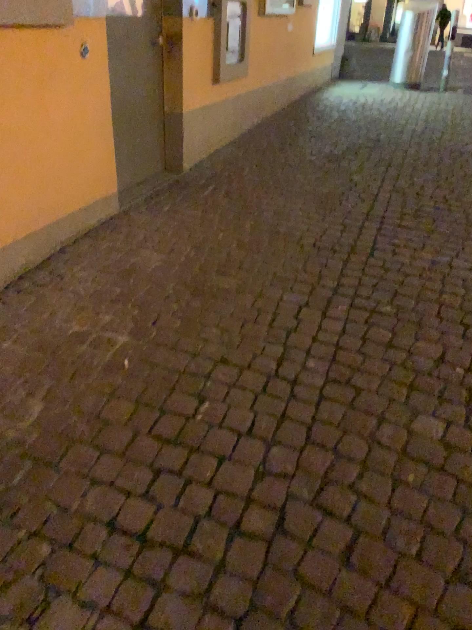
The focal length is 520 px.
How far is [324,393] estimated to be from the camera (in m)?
1.93

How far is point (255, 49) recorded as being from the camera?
187 inches

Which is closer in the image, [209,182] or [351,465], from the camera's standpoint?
[351,465]

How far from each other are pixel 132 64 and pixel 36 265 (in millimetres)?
1551

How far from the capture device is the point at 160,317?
2299 mm

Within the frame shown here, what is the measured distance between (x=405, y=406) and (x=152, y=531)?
977mm

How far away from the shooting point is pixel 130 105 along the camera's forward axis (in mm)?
3410

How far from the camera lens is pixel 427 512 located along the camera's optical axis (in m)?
1.47

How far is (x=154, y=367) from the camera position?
201 centimetres

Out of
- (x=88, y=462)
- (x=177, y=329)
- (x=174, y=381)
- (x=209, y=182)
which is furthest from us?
(x=209, y=182)

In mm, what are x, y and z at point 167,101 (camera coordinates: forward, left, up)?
(3736, 486, 1482)

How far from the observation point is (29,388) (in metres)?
1.88

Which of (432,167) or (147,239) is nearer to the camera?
(147,239)

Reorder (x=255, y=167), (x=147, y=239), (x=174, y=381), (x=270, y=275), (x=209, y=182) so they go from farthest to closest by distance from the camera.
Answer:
(x=255, y=167) > (x=209, y=182) > (x=147, y=239) > (x=270, y=275) > (x=174, y=381)

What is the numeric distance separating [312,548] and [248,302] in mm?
1270

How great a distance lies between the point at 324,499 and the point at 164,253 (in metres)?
1.72

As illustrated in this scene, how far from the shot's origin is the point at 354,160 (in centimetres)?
476

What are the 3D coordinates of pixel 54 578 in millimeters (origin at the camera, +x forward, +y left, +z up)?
(1287, 446, -666)

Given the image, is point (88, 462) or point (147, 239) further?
point (147, 239)

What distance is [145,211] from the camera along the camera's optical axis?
3.39 metres

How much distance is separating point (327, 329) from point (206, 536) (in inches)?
44.8

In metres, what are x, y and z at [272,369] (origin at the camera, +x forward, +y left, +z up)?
(2.04, -0.15, -0.24)

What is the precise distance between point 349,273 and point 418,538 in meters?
1.59
